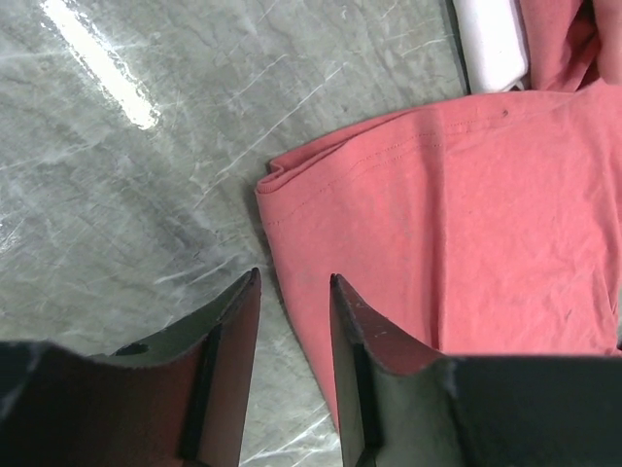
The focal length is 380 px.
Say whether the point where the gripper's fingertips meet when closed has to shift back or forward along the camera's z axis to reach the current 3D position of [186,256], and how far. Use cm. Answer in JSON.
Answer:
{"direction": "forward", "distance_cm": 3.1}

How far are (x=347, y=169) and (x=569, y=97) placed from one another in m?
0.15

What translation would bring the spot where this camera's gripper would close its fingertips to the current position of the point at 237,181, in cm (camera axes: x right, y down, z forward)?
(-2.9, -4.4, 3.5)

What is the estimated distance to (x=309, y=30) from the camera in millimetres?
183

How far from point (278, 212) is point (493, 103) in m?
0.14

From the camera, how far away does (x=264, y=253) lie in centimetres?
20.1

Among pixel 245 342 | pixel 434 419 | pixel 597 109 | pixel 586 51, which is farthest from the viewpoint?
pixel 597 109

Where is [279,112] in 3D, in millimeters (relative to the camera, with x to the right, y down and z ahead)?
(-15, -61, 186)

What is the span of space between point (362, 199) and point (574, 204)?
25.2cm

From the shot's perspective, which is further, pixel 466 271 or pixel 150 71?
pixel 466 271

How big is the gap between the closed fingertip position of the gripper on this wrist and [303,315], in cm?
7.3

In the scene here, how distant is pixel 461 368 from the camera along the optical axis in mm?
33

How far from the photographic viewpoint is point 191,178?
0.17m

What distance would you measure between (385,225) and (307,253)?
5.6 cm

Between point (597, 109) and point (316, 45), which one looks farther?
point (597, 109)

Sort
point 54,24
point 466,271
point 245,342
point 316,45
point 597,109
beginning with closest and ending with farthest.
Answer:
point 245,342
point 54,24
point 316,45
point 466,271
point 597,109

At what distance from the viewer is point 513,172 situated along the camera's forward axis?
28.9 centimetres

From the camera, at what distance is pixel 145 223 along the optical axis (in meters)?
0.17

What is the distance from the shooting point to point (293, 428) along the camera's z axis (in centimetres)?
24.2

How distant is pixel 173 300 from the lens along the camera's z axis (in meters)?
0.18

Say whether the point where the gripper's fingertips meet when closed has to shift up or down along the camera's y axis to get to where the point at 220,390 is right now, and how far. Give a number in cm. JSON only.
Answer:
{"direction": "down", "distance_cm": 1.7}

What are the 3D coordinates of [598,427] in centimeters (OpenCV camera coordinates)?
(2.3, 1.5, 3.0)

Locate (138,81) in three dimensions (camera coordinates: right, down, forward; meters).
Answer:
(-0.069, -0.063, 0.153)

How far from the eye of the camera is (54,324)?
16.0 centimetres

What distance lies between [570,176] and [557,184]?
0.02m

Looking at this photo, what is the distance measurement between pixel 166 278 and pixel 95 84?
8.7cm

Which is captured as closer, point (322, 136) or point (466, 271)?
point (322, 136)
